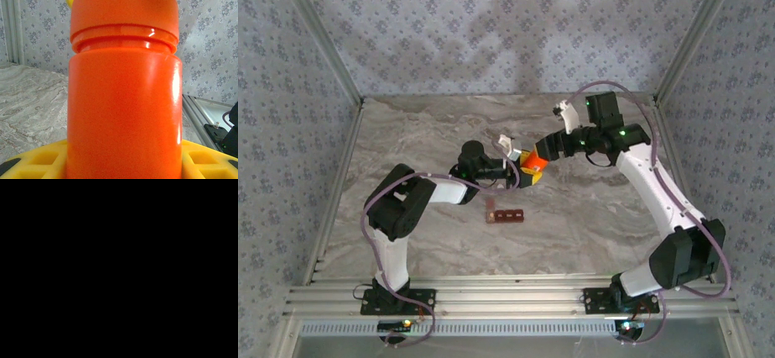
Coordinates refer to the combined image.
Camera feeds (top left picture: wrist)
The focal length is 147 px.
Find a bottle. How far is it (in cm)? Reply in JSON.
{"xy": [124, 108], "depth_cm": 4.9}
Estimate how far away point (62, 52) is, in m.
0.609
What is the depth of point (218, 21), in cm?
53.3
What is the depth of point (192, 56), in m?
0.588
